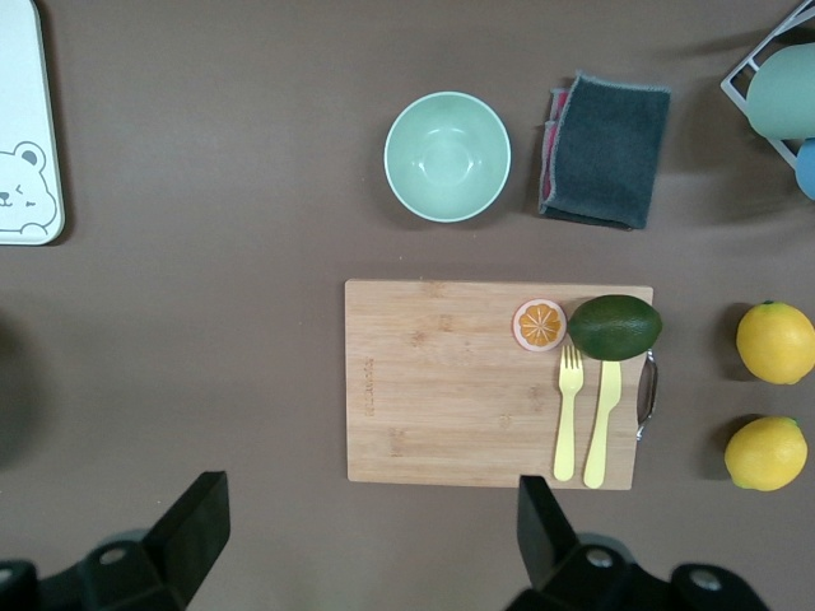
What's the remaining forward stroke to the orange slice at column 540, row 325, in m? The forward distance from the fingertips along the approach axis to the orange slice at column 540, row 325 is 0.371 meters.
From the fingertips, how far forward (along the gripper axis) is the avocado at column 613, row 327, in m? Moving straight along its axis, the tool tip reaches the level of the avocado at column 613, row 327 after 0.312 meters.
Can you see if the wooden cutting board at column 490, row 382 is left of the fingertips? No
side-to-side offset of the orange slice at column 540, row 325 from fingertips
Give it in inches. For the fingers to line up with the orange slice at column 540, row 325, the hand should shift 6.1 inches to the right.
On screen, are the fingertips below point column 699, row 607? No.
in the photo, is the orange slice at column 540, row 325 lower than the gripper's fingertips No.
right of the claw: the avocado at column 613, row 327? Yes
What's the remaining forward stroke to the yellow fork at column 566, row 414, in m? Looking down the gripper's axis, the fingertips are behind the yellow fork at column 566, row 414 by 0.378 meters.
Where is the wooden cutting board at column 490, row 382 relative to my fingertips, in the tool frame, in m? In the end effector's own frame, reaching the wooden cutting board at column 490, row 382 takes a move of 0.104 meters to the right, 0.069 meters down and 0.383 meters forward.
